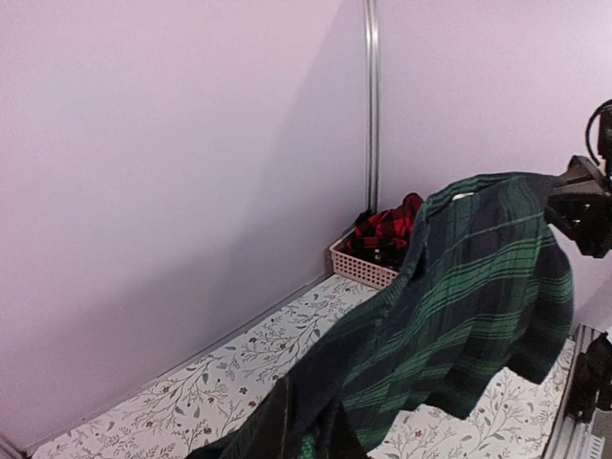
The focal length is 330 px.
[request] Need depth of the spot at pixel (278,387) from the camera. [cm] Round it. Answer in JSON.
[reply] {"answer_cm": 8}
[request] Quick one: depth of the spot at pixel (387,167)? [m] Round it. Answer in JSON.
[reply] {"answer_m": 0.96}
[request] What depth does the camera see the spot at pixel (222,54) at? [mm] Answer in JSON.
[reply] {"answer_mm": 537}
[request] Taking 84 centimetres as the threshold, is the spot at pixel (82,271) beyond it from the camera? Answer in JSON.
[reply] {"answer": false}
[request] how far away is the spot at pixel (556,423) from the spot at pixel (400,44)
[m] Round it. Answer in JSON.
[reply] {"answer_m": 0.98}
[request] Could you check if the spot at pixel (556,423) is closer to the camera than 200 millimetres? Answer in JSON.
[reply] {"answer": false}
